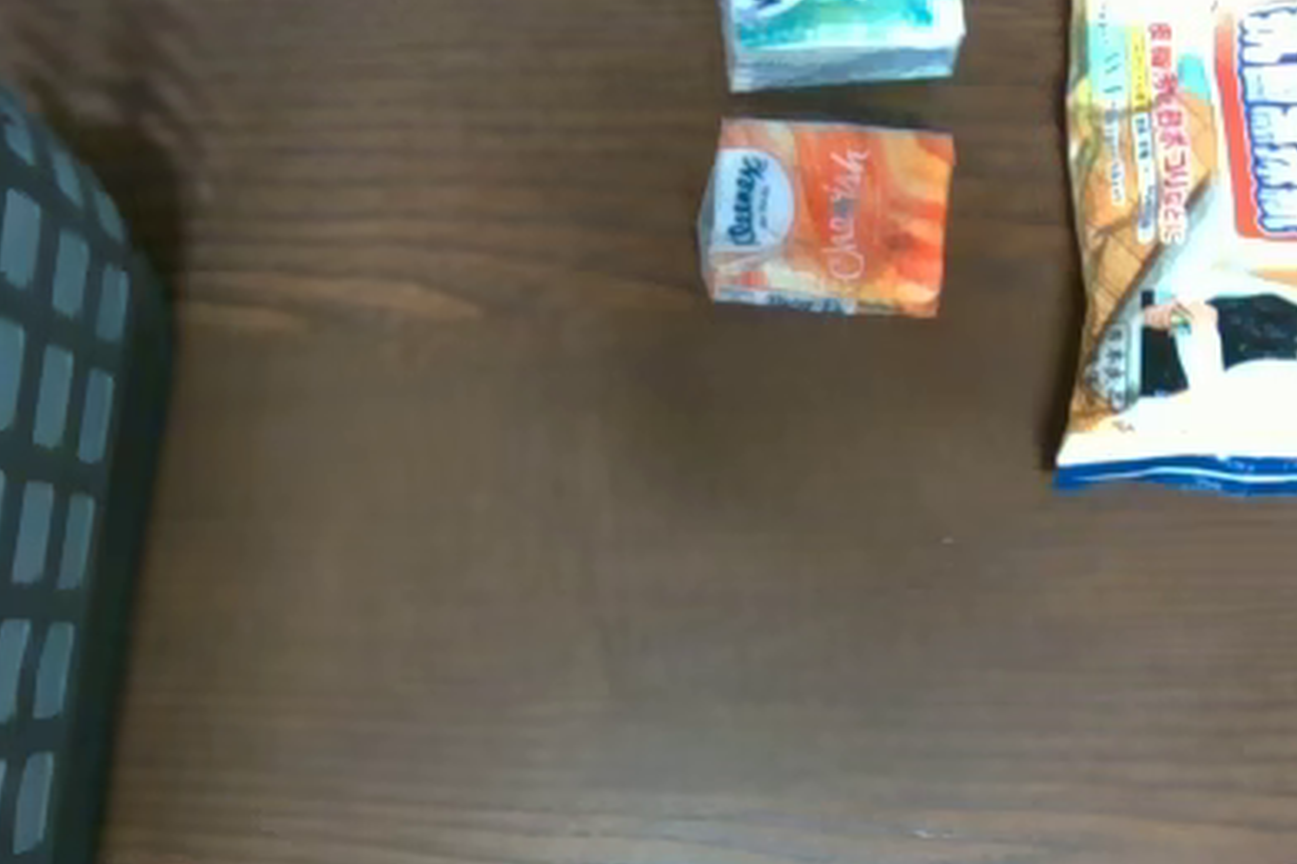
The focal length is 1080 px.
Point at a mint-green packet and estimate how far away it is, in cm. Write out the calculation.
Location: (835, 18)
Opposite edges: (726, 23), (964, 23)
Span in pixels = 964 - 726 = 238 px
True span: about 7.3 cm
Distance from the camera = focal length * true span / span in pixels = 1080 * 7.3 / 238 = 33.1 cm
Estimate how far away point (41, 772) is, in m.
0.291
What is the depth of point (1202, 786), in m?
0.327
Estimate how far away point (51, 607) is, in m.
0.287
